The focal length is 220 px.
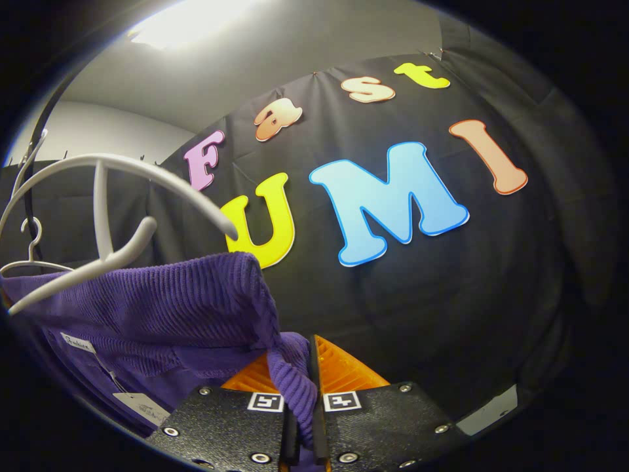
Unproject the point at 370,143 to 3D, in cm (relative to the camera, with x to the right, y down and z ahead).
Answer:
(16.3, -30.1, 53.4)

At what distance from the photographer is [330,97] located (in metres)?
0.634

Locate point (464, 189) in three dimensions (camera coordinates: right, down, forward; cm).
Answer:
(36.6, -12.9, 40.4)

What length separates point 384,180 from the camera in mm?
493

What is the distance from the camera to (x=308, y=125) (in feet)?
2.117

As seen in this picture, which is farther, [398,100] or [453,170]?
[398,100]

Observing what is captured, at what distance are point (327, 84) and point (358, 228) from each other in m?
0.735

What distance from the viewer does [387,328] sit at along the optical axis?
1.303 feet

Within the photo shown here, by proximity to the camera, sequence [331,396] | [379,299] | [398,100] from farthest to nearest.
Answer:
[398,100] > [379,299] > [331,396]

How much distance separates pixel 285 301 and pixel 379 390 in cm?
46.5

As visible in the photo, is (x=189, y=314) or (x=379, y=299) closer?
(x=189, y=314)

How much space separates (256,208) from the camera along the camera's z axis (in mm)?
640

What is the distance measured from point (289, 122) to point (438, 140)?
0.525 metres

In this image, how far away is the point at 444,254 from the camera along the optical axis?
395mm

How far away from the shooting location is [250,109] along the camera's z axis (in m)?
0.798

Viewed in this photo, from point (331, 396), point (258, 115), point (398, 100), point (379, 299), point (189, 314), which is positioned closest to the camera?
point (331, 396)

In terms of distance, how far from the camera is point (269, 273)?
545mm

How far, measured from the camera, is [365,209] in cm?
48.8

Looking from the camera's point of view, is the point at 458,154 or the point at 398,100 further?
the point at 398,100

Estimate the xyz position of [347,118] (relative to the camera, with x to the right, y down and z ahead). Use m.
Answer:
(0.114, -0.437, 0.587)

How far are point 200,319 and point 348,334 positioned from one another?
0.405 m

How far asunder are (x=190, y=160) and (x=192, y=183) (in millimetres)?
179

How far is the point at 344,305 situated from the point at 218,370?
372mm
